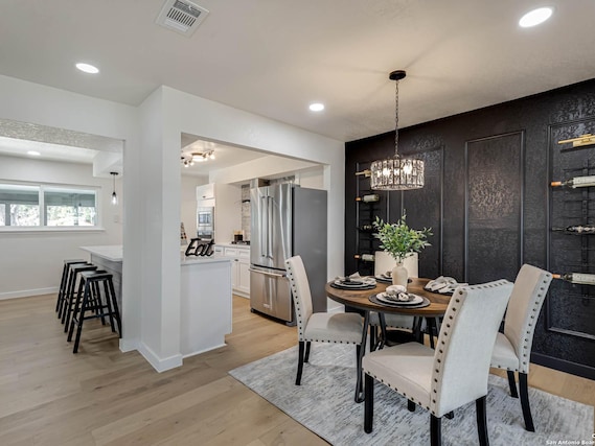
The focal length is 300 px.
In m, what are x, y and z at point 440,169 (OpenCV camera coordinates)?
(1.68, -0.62, 3.51)

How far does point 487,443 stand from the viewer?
1.64 m

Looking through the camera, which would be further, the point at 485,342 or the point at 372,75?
the point at 372,75

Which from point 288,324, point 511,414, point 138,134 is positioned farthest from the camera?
point 288,324

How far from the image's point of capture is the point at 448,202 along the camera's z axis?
11.3 ft

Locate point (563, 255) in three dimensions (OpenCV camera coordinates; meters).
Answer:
(2.39, 0.29, 2.68)

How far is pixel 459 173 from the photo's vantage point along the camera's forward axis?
11.0 feet

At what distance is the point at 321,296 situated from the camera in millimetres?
4199

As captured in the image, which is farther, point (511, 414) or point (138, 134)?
point (138, 134)

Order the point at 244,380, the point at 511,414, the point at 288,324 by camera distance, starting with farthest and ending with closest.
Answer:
1. the point at 288,324
2. the point at 244,380
3. the point at 511,414

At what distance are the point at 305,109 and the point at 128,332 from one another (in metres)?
2.98

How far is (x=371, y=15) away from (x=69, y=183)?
20.8 feet

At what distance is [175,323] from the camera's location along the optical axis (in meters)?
2.76

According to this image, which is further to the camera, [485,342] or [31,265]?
[31,265]

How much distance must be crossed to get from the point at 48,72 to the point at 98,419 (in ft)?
8.63

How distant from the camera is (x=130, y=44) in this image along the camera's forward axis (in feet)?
6.84

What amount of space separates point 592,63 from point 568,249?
59.5 inches

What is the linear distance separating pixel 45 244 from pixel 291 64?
19.1ft

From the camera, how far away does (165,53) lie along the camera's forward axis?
2199 mm

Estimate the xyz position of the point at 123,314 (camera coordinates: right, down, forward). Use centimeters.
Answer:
(-181, 96, 317)

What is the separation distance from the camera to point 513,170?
9.74ft

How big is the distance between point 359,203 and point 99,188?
5262 mm

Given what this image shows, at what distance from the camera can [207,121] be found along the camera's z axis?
2985mm
